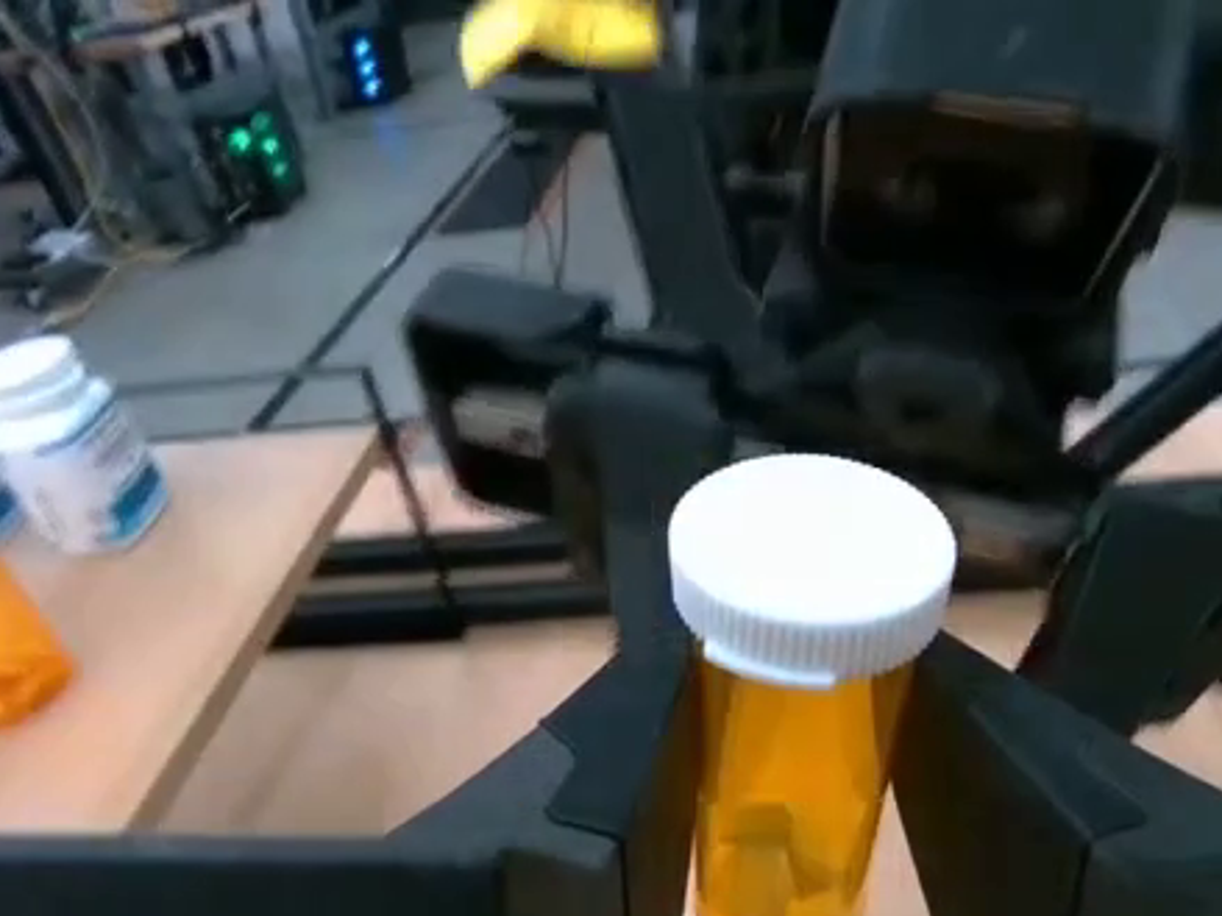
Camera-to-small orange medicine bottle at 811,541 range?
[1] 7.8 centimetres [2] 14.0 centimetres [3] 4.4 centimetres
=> [1] 7.8 centimetres
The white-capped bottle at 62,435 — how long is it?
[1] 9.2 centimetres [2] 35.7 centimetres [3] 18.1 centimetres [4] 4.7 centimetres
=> [1] 9.2 centimetres
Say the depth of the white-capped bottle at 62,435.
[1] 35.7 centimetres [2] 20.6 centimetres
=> [1] 35.7 centimetres
